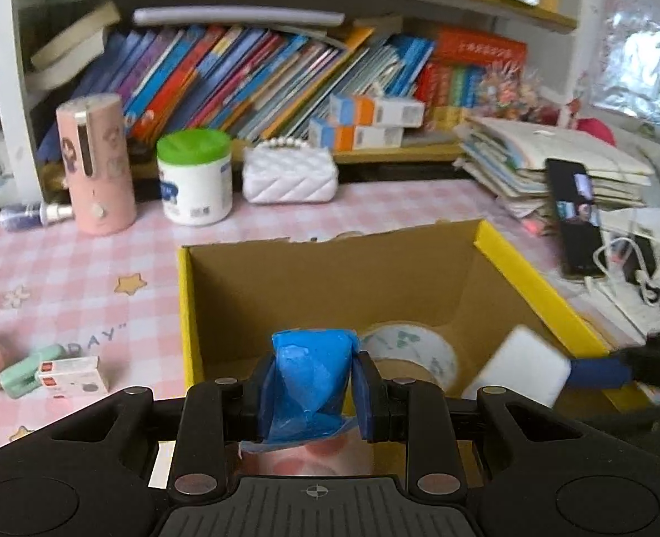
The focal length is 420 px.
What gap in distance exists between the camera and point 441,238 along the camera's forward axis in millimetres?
323

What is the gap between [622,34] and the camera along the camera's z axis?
3.087ft

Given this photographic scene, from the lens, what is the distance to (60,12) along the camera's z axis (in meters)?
0.432

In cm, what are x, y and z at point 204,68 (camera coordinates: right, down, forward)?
(-18.4, -29.5, 54.4)

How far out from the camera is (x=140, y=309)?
0.374m

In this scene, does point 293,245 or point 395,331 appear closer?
point 293,245

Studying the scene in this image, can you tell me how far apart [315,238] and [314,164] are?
0.106 metres

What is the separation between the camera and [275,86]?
598 millimetres

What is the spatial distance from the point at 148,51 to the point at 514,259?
547mm

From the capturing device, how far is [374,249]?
12.15 inches

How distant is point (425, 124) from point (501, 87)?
162mm

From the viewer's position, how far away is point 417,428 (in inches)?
3.13

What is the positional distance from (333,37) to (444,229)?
1.419ft

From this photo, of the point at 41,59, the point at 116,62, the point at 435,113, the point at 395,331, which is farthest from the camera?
the point at 435,113

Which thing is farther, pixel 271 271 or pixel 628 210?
pixel 628 210

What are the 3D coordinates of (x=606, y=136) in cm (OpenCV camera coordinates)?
(59.1, -27.7, 70.8)

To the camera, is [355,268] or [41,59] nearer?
[355,268]

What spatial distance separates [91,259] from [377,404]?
439mm

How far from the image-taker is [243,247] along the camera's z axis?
0.899 ft

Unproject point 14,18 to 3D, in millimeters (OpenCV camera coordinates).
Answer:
(-391, -311, 333)

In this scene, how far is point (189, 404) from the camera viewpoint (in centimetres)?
8.6

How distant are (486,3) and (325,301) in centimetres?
58.5

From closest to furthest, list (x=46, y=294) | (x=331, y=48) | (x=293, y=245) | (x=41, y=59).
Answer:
1. (x=293, y=245)
2. (x=46, y=294)
3. (x=41, y=59)
4. (x=331, y=48)
